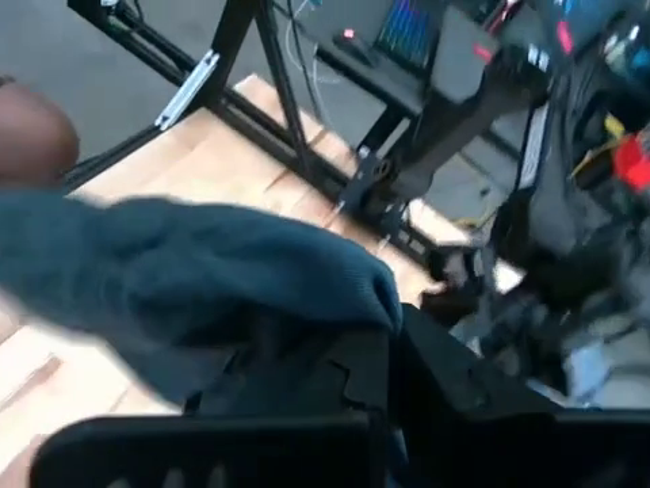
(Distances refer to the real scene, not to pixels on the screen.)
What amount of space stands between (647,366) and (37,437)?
327.6 cm

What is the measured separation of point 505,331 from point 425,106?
2.995 feet

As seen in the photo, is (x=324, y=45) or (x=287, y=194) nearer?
(x=287, y=194)

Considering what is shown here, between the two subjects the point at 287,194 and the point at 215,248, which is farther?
the point at 287,194

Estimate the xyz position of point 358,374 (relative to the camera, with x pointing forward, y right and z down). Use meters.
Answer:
(0.067, 0.005, 0.020)

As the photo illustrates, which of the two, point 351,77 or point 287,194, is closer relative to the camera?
point 287,194

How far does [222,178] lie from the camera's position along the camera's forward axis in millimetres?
746

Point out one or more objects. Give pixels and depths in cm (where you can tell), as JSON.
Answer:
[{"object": "cloth", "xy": [316, 293]}, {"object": "slate-blue cap", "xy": [182, 265], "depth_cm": 10.9}]

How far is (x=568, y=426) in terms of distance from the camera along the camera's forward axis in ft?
0.113

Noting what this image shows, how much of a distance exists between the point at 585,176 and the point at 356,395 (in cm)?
289.6

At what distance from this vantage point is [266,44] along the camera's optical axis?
2.322ft

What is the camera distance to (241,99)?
862 mm

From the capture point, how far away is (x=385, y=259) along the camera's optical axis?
0.819 m

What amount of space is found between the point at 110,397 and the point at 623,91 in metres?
3.952

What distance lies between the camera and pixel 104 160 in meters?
0.656

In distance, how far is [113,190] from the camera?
2.077ft

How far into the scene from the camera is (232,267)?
105 mm

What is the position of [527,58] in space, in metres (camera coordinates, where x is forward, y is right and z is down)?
(0.492, 0.236, -0.215)
